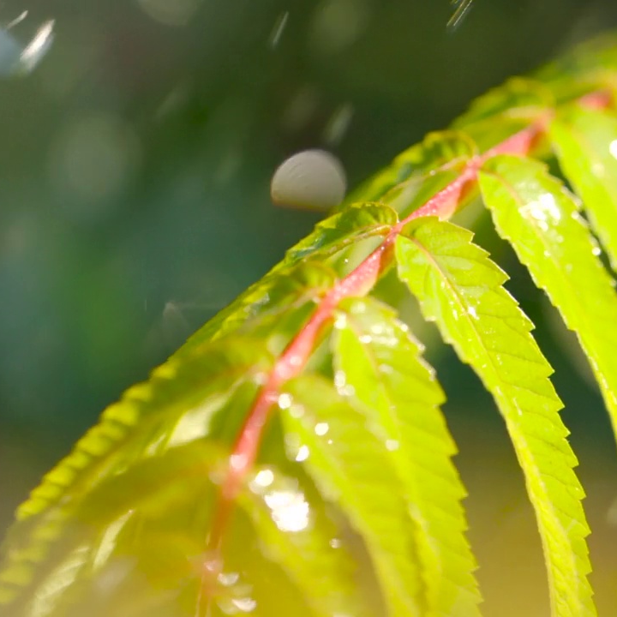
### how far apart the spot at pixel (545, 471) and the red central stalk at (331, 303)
35 millimeters

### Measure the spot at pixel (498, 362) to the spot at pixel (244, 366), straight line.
32 millimeters

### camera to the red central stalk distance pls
114 millimeters

